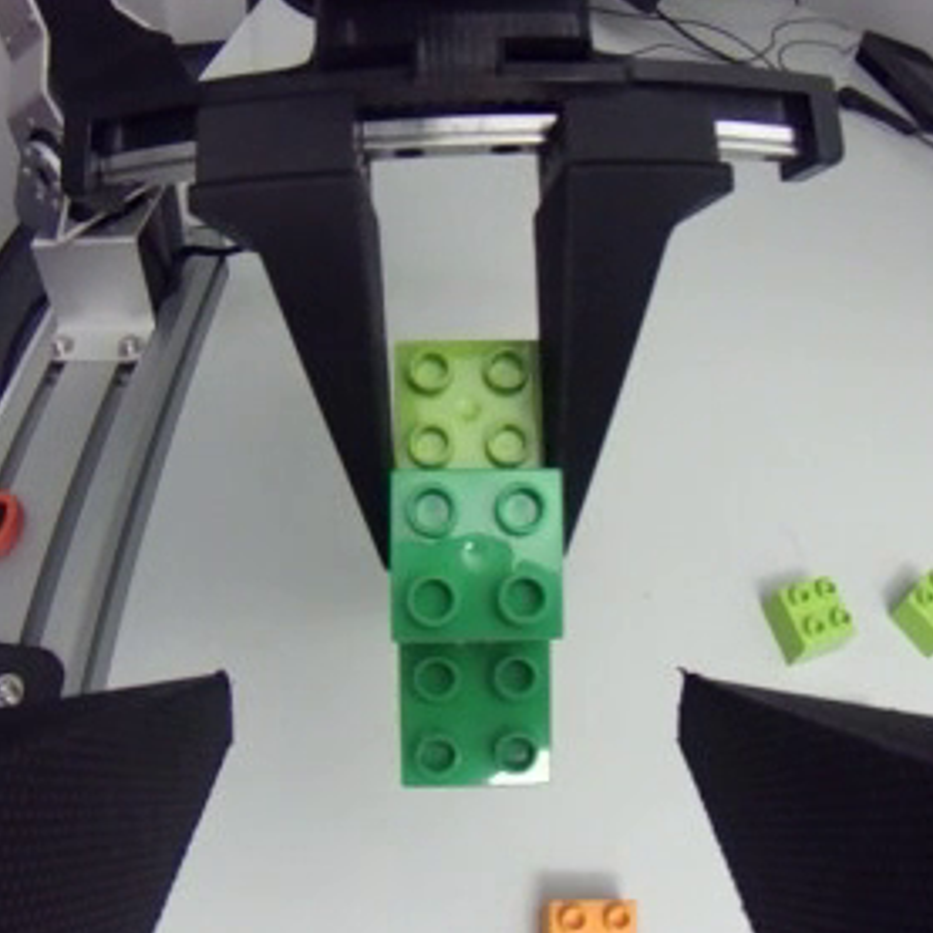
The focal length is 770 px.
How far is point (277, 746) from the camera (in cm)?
28.2
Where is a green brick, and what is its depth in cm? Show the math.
Position in the image: (476, 692)
Opposite edges: (403, 716), (547, 712)
Size in the image = √((547 - 403)² + (716 - 712)²) = 144 px
True size ≈ 2.8 cm
Depth = focal length × true size / size in the image = 770 × 2.8 / 144 = 15.0 cm
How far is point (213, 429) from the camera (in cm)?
37.4
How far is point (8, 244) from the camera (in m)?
1.55
